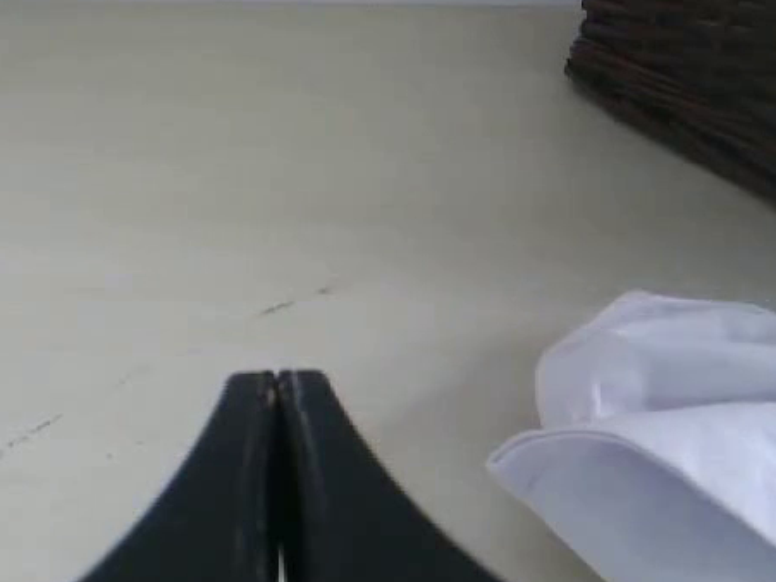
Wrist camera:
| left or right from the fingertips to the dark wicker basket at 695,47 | Right. |
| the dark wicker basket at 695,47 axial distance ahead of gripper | 0.360 m. |
